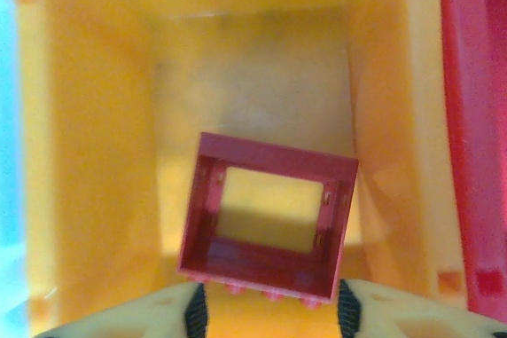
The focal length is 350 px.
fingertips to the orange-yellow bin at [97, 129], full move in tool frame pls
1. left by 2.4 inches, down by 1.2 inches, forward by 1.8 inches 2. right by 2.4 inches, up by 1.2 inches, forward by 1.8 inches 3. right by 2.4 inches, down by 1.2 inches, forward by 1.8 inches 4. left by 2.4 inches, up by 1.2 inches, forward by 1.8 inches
4. left by 2.4 inches, up by 1.2 inches, forward by 1.8 inches
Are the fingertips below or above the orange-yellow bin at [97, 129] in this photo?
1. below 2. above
1. below
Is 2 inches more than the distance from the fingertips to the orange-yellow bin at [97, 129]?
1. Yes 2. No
2. No
